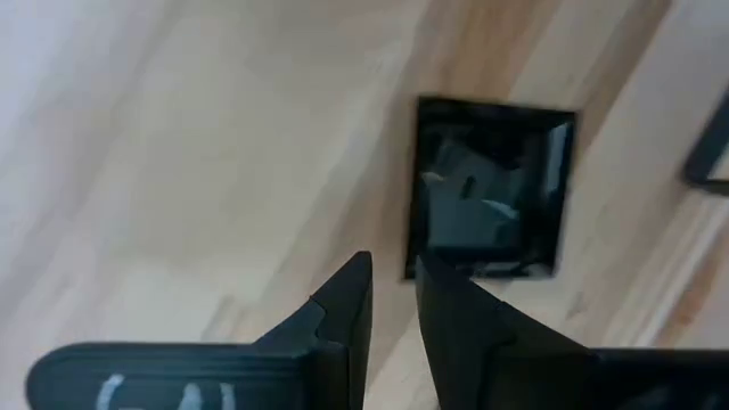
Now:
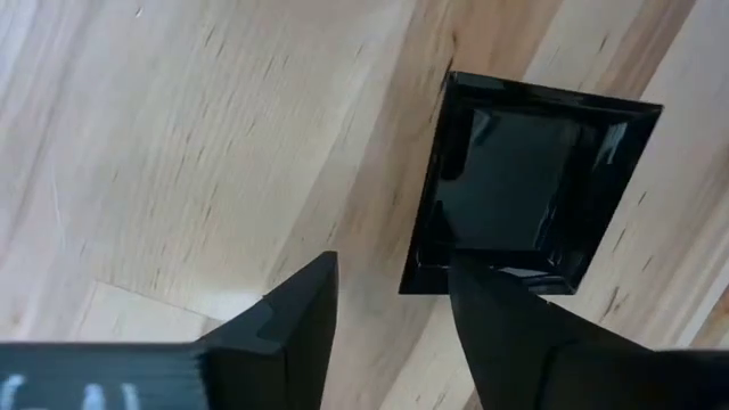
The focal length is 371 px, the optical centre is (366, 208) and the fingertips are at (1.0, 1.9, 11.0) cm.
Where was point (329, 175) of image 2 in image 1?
[337, 179]
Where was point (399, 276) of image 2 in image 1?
[403, 264]
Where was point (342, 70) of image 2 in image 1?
[351, 95]
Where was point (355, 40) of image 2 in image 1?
[362, 74]
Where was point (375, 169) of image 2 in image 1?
[375, 175]
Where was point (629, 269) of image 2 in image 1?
[591, 275]
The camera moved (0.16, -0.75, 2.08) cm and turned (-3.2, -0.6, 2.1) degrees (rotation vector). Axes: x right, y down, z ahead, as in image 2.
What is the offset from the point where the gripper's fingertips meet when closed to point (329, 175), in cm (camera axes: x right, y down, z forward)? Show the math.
Match in image 1: (337, 179)
Lens distortion: small
Without the rotation = (337, 179) rotated by (3.2, 0.6, -2.1) degrees = (339, 159)
Disparity in y = 159 - 175 = -16 px
Pixels from centre = 159 - 208 = -49 px
Depth = (focal length × move down - pixels from centre × move ahead) / disparity = (371 × (-0.75) - (-49) × 2.08) / (-16) = (-278.25 - (-101.92)) / (-16) = -176.33 / (-16) = 11.0 cm
Right of the camera = (x - centre x) × depth / focal length = (329 - 366) × 11.0 / 371 = -1.1 cm
Down from the camera = (y - centre y) × depth / focal length = (175 - 208) × 11.0 / 371 = -1.0 cm
Offset = (right, down, depth) - fingertips = (-1.1, -1.0, 11.0) - (1.0, 1.9, 11.0) = (-2.1, -2.9, 0.0) cm
Between the fingers? no
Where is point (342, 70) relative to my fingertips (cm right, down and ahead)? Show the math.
Match in image 1: (351, 95)
Lens distortion: small
Without the rotation = (351, 95) rotated by (3.2, 0.6, -2.1) degrees = (350, 73)
Disparity in x = 350 - 342 = 8 px, too small to triangulate
Estimated depth ≈ 10.3 cm
Right of the camera = (x - centre x) × depth / focal length = (342 - 366) × 10.3 / 371 = -0.7 cm
Down from the camera = (y - centre y) × depth / focal length = (70 - 208) × 10.3 / 371 = -3.8 cm
Offset = (right, down, depth) - fingertips = (-0.7, -3.8, 10.3) - (1.0, 1.9, 11.0) = (-1.7, -5.7, -0.7) cm
Between the fingers? no
